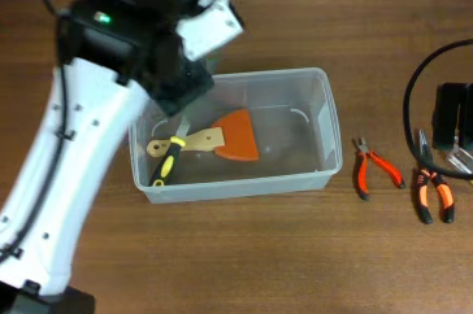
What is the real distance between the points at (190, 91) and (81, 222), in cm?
24.1
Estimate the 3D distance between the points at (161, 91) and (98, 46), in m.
0.191
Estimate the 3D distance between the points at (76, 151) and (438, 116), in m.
0.365
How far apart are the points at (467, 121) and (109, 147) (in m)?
0.347
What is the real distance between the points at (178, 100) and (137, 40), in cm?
21.5
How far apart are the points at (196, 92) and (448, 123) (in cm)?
26.9
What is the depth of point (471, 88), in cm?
57.9
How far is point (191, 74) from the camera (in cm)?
64.1
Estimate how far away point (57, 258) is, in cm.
44.4
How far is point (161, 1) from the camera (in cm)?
50.9
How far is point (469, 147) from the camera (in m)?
0.582
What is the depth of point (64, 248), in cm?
45.2
